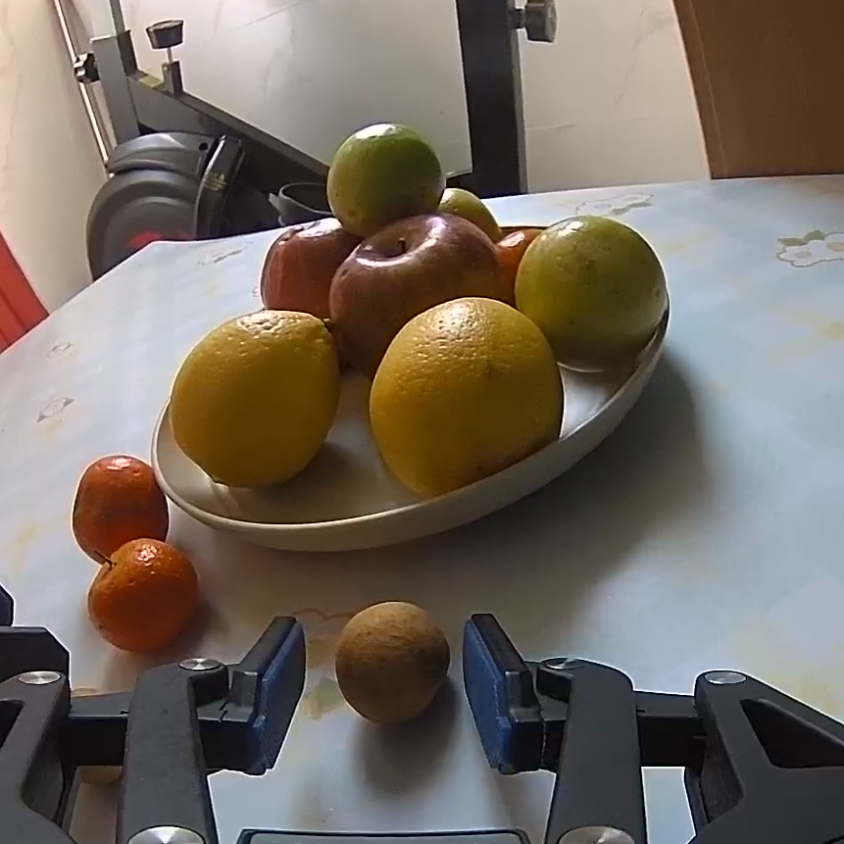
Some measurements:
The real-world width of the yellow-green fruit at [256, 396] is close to 5.6 cm.
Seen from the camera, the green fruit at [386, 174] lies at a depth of 25.8 cm.
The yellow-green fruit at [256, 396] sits 22.4 cm from the camera.
